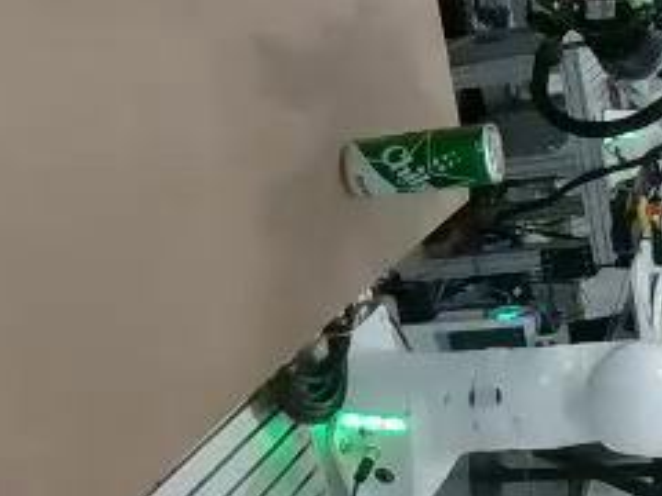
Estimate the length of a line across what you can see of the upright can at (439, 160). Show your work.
Real size ≈ 14.4 cm
Endpoints: (340, 170), (502, 154)
Size in pixels = √((502 − 340)² + (170 − 154)²) = 163 px
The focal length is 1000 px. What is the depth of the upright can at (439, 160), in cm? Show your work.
Distance from the camera = focal length × real size / size in pixels = 1000 × 14.4 / 163 = 88.3 cm
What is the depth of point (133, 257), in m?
0.59
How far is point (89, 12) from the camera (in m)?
0.55
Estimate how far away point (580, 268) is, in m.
2.71
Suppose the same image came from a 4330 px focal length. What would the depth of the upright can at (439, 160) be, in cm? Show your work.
Distance from the camera = focal length × real size / size in pixels = 4330 × 14.4 / 163 = 382.5 cm
